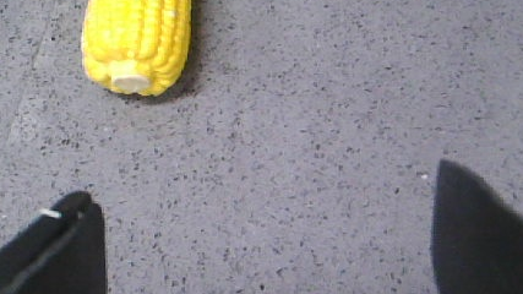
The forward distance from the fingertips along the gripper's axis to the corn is 17.5cm.
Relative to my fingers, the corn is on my left.
